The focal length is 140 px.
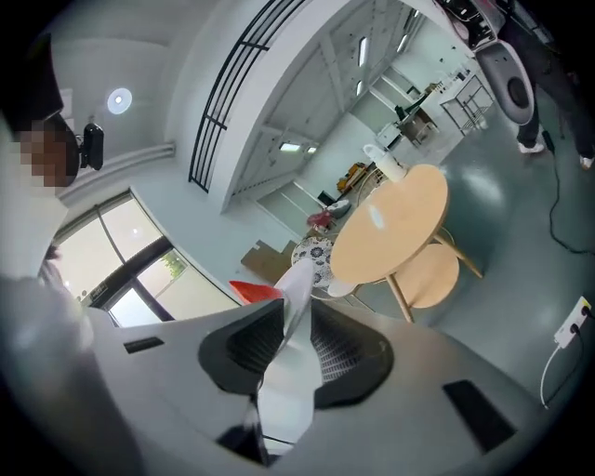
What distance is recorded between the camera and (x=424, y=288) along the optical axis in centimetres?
50.4

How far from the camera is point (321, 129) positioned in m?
4.52

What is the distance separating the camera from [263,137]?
2540mm

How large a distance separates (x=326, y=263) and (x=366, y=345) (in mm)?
1018

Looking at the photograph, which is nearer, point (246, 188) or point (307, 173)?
point (246, 188)

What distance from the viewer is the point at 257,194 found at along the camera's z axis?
13.342 feet

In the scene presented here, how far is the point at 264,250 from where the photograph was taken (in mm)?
2695

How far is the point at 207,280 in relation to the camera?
222.6 cm

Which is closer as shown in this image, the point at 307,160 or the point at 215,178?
the point at 215,178

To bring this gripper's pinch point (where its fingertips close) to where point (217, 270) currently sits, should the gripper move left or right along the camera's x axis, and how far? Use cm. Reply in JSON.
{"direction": "left", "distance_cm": 138.6}

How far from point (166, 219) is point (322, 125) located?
545.1 cm

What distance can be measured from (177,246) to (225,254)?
0.91m

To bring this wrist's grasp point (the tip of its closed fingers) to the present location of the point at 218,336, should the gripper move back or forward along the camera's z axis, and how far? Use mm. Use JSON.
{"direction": "back", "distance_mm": 54}

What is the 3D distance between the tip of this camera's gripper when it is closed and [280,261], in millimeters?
2683

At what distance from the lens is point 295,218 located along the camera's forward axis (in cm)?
450.0

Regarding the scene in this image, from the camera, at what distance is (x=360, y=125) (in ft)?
15.23

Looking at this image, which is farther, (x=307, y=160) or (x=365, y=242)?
(x=307, y=160)

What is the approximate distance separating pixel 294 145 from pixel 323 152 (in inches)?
116.95

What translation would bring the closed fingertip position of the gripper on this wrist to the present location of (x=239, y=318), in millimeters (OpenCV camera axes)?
(-26, -5, -37)

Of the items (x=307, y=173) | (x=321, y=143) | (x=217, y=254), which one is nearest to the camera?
(x=217, y=254)

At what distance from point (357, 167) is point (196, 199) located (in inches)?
229.26

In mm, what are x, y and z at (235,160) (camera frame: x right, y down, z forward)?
(-1049, -1241, 2122)

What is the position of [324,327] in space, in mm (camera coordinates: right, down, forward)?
(18, 62, 81)

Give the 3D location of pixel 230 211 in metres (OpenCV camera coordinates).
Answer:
(-1.581, -0.514, 3.096)

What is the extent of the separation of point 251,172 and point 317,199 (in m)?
3.39

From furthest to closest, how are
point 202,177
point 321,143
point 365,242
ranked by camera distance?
1. point 321,143
2. point 202,177
3. point 365,242

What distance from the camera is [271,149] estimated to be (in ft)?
10.33
